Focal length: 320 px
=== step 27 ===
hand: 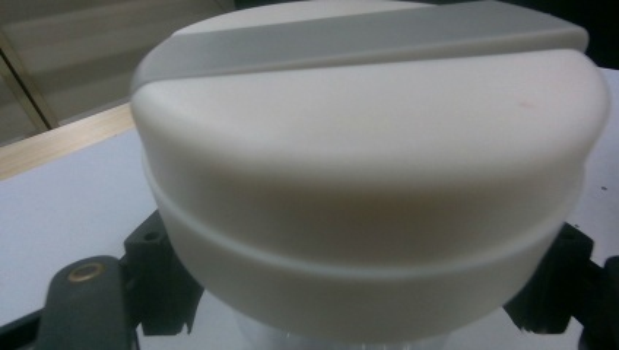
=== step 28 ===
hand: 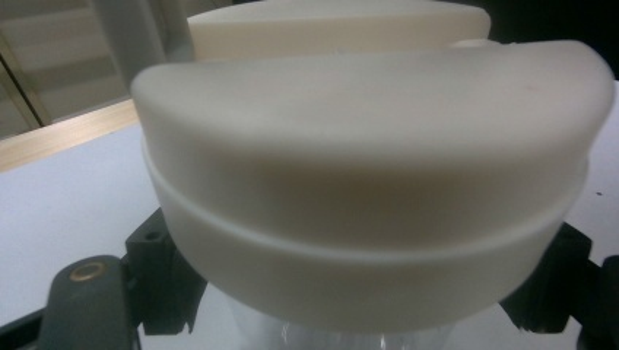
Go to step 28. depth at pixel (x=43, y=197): 0.194 m
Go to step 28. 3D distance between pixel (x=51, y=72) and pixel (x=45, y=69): 0.017 m
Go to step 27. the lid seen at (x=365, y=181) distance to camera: 0.030 m
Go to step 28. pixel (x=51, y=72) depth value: 1.085 m
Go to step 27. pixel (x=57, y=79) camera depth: 1.100 m
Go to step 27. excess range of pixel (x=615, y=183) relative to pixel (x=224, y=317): 0.060 m
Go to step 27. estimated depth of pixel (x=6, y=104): 1.028 m
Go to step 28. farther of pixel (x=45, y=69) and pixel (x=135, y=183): pixel (x=45, y=69)
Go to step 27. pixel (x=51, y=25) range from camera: 1.034 m
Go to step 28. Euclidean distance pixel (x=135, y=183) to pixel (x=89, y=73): 1.257 m
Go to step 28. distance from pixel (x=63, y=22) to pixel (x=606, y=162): 1.423 m
